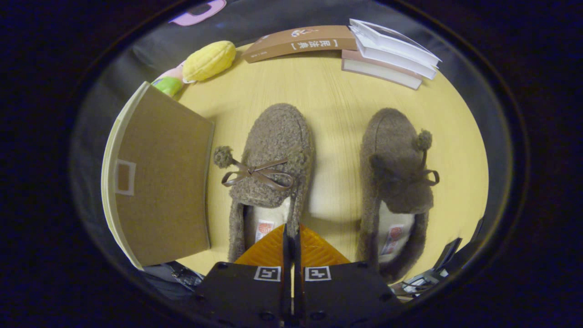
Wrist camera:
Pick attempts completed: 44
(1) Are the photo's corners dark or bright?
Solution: The corners are dark, outside the round fisheye view.
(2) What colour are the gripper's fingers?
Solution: The gripper's fingers are orange.
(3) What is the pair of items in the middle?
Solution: It is a pair of fuzzy slip-on shoes with bows and pom-poms.
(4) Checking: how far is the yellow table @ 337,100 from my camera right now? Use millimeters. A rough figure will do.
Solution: Around 208 millimetres.
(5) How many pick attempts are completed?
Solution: 44 pick attempts are completed.
